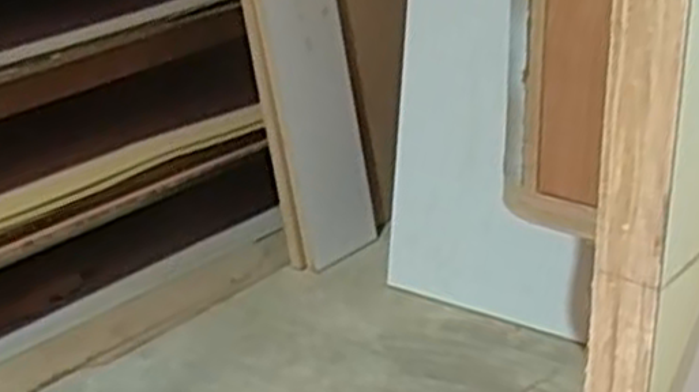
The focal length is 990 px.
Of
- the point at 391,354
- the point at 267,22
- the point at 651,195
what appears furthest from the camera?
the point at 267,22

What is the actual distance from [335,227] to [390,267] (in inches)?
6.13

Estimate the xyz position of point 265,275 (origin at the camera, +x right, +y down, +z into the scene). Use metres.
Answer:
(-0.140, 0.132, 1.625)

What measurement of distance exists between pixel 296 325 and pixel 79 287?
0.375 metres

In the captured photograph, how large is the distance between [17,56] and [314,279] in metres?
0.578

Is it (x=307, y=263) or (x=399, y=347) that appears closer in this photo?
(x=399, y=347)

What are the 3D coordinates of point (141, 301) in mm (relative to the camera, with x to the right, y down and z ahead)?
(-325, 165, 1526)

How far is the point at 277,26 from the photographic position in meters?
1.558

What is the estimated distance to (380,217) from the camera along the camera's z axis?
68.02 inches

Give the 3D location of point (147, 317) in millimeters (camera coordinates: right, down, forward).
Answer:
(-306, 185, 1485)

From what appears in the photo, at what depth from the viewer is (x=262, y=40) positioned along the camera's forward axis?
1552 mm

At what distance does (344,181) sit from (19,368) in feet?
1.990

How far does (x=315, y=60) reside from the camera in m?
1.602

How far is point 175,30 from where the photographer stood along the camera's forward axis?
150.9 centimetres

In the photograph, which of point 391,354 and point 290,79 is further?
point 290,79

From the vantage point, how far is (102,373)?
1.374 m

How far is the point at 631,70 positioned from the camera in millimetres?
252

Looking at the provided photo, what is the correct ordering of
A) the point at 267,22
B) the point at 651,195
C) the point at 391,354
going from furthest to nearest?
1. the point at 267,22
2. the point at 391,354
3. the point at 651,195

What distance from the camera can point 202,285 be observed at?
1579mm

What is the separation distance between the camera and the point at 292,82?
1.590 meters

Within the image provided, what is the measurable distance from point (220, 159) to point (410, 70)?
14.50 inches

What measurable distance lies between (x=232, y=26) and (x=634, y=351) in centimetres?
133.6

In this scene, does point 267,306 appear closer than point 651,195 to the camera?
No
